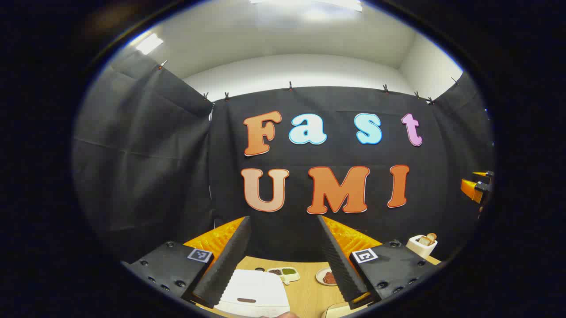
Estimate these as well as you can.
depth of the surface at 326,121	33.3 inches
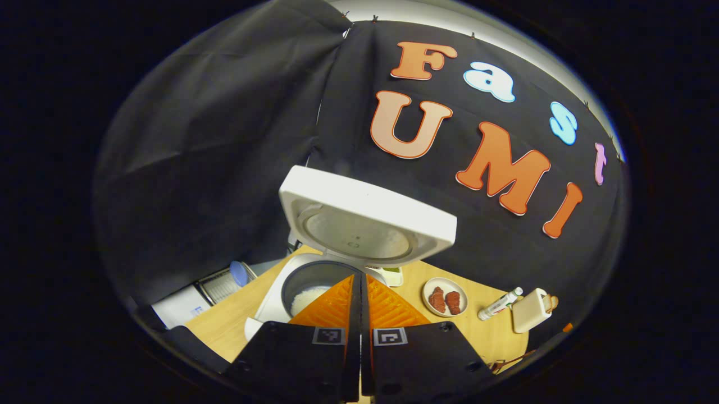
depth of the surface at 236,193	24.1 inches
